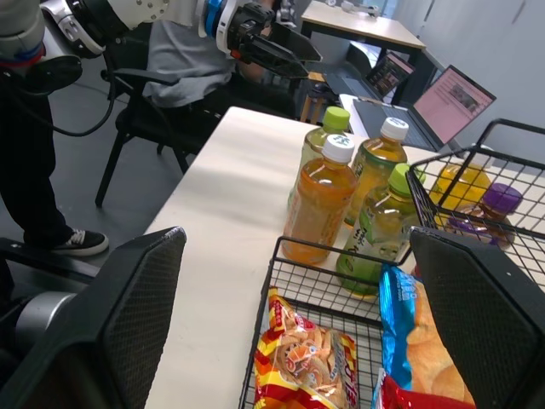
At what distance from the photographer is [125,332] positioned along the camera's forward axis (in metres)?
0.06

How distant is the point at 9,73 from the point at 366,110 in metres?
1.08

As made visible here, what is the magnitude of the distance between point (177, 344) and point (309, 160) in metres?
0.23

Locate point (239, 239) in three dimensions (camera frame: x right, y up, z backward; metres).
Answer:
(-0.044, -0.040, -0.414)

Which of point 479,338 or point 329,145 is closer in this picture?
point 479,338

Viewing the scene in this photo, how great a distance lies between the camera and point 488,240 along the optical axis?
0.32 m

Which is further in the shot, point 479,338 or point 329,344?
point 329,344

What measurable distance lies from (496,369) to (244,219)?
387 mm

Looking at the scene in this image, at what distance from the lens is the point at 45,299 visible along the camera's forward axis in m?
0.38

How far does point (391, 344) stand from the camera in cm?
26.1

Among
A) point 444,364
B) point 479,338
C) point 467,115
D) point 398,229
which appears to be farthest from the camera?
point 467,115

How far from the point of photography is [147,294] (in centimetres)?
7.2

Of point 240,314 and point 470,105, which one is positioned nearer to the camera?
point 240,314

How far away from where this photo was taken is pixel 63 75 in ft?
1.21

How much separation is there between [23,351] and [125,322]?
43.0 centimetres

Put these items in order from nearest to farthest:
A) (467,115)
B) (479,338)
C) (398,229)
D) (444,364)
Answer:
(479,338)
(444,364)
(398,229)
(467,115)

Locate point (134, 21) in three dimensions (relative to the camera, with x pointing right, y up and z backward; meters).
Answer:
(-0.156, 0.206, -0.365)

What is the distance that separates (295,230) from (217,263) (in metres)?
0.10

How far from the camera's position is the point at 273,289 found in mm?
299

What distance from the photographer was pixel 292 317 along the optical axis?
26.8cm

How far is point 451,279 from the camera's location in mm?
81

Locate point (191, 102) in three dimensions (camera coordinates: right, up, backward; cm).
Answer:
(-28.8, 35.9, -113.7)

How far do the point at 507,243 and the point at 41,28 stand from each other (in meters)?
0.50
